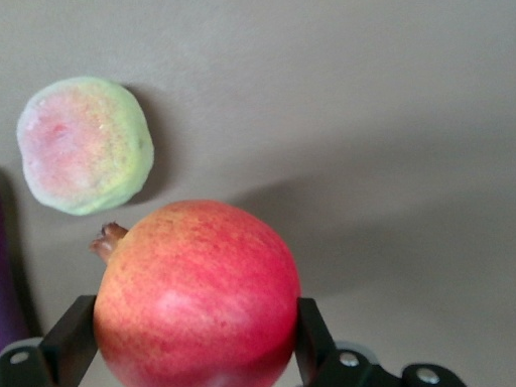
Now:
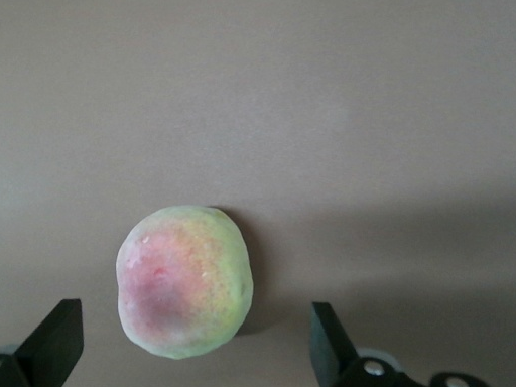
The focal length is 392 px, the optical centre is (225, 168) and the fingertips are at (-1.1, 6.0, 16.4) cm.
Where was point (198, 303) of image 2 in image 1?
[98, 152]
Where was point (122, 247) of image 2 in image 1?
[22, 116]
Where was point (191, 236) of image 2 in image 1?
[86, 95]
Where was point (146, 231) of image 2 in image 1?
[43, 96]
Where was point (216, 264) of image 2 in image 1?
[112, 118]
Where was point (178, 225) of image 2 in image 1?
[73, 87]
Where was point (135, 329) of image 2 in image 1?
[42, 184]
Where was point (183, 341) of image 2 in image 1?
[89, 189]
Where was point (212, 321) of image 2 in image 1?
[113, 169]
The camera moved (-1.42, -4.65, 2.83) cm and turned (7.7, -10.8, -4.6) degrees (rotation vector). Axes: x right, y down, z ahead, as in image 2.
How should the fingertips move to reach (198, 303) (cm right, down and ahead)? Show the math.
Match in image 1: (98, 152)
Lens distortion: small
Without the rotation = (98, 152) rotated by (-7.7, 10.8, 4.6) degrees = (175, 198)
Shift in y = 198 - 303 = -105 px
Pixels from centre = 198 - 168 = 30 px
Depth = (focal length × move down - pixels from centre × move ahead) / shift = (392 × (-4.65) - 30 × 2.83) / (-105) = (-1822.8 - 84.9) / (-105) = -1907.7 / (-105) = 18.2 cm
Right of the camera = (x - centre x) × depth / focal length = (198 - 225) × 18.2 / 392 = -1.3 cm
Down from the camera = (y - centre y) × depth / focal length = (303 - 168) × 18.2 / 392 = 6.3 cm
Offset = (right, down, depth) - fingertips = (-1.3, 6.3, 18.2) - (-1.1, 6.0, 16.4) = (-0.2, 0.3, 1.8) cm
Between the fingers? no
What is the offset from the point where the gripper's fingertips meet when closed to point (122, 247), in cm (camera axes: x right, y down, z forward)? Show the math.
Match in image 1: (22, 116)
Lens distortion: small
Without the rotation = (22, 116) rotated by (-7.7, 10.8, 4.6) degrees = (112, 159)
Shift in y = 159 - 247 = -88 px
Pixels from centre = 159 - 168 = -9 px
Depth = (focal length × move down - pixels from centre × move ahead) / shift = (392 × (-4.65) - (-9) × 2.83) / (-88) = (-1822.8 - (-25.47)) / (-88) = -1797.33 / (-88) = 20.4 cm
Right of the camera = (x - centre x) × depth / focal length = (122 - 225) × 20.4 / 392 = -5.4 cm
Down from the camera = (y - centre y) × depth / focal length = (247 - 168) × 20.4 / 392 = 4.1 cm
Offset = (right, down, depth) - fingertips = (-5.4, 4.1, 20.4) - (-1.1, 6.0, 16.4) = (-4.3, -1.9, 4.0) cm
Between the fingers? no
